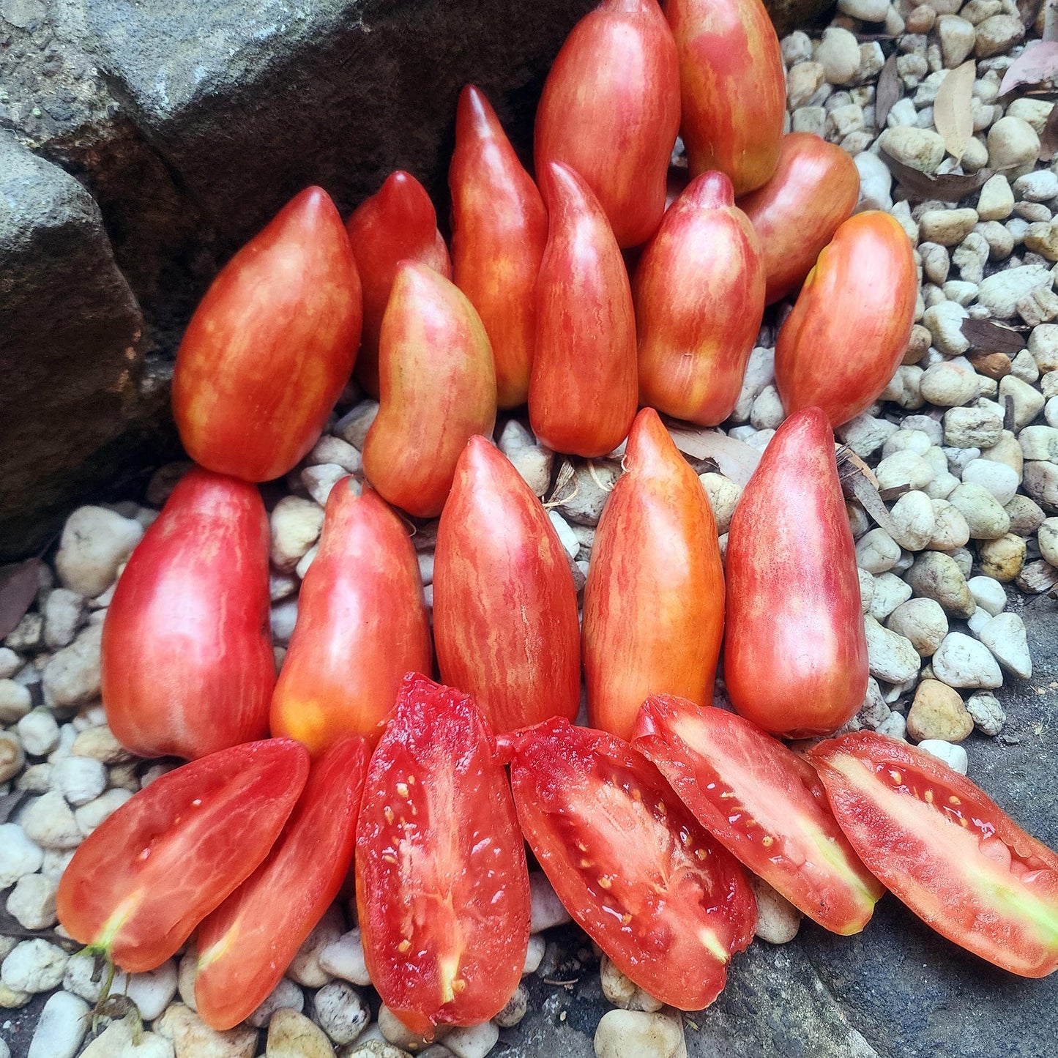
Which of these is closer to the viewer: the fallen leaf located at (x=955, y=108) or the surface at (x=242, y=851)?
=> The surface at (x=242, y=851).
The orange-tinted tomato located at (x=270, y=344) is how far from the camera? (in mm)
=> 397 mm.
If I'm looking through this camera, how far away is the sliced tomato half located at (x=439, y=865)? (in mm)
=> 362 mm.
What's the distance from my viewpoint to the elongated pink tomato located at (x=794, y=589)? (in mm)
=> 393 mm.
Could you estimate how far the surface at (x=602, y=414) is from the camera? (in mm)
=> 418 mm.
